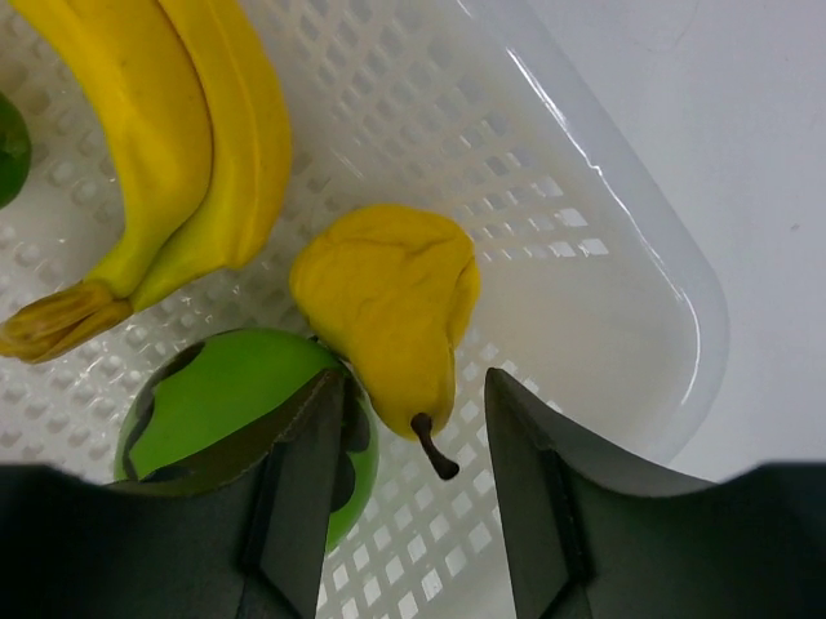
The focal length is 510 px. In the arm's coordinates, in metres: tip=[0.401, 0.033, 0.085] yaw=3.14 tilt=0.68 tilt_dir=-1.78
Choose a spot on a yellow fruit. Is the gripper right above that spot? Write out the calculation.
Yellow fruit: at (387, 310)
Where the gripper would land: (412, 380)
Offset right in the picture ≈ -0.006 m
Offset up in the picture ≈ 0.021 m
Picture right, in the arm's axes = (cos(yaw), sin(yaw)) = (cos(3.14), sin(3.14)) = (-1.000, 0.002)
Picture up, in the arm's axes = (-sin(yaw), cos(yaw)) = (-0.002, -1.000)
Move = offset right × picture right + offset up × picture up = -0.006 × (-1.000, 0.002) + 0.021 × (-0.002, -1.000) = (0.006, -0.021) m
Target = tip + move = (0.401, 0.033) + (0.006, -0.021) = (0.407, 0.012) m
Distance to move = √(0.006² + (-0.021)²) = 0.022 m
Lined up (within 0.02 m)? 0.022 ≥ 0.02, so no
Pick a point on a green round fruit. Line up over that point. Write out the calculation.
Green round fruit: at (220, 400)
Where the gripper would land: (412, 380)
Offset right in the picture ≈ -0.054 m
Offset up in the picture ≈ -0.002 m
Picture right, in the arm's axes = (cos(yaw), sin(yaw)) = (cos(3.14), sin(3.14)) = (-1.000, 0.002)
Picture up, in the arm's axes = (-sin(yaw), cos(yaw)) = (-0.002, -1.000)
Move = offset right × picture right + offset up × picture up = -0.054 × (-1.000, 0.002) + (-0.002) × (-0.002, -1.000) = (0.054, 0.002) m
Target = tip + move = (0.401, 0.033) + (0.054, 0.002) = (0.455, 0.035) m
Distance to move = √(0.054² + 0.002²) = 0.054 m
Already lined up (within 0.02 m)? 0.054 ≥ 0.02, so no
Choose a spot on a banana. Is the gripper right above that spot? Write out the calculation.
Banana: at (168, 142)
Where the gripper would land: (412, 380)
Offset right in the picture ≈ -0.061 m
Offset up in the picture ≈ 0.067 m
Picture right, in the arm's axes = (cos(yaw), sin(yaw)) = (cos(3.14), sin(3.14)) = (-1.000, 0.002)
Picture up, in the arm's axes = (-sin(yaw), cos(yaw)) = (-0.002, -1.000)
Move = offset right × picture right + offset up × picture up = -0.061 × (-1.000, 0.002) + 0.067 × (-0.002, -1.000) = (0.061, -0.067) m
Target = tip + move = (0.401, 0.033) + (0.061, -0.067) = (0.462, -0.034) m
Distance to move = √(0.061² + (-0.067)²) = 0.091 m
Lined up (within 0.02 m)? 0.091 ≥ 0.02, so no
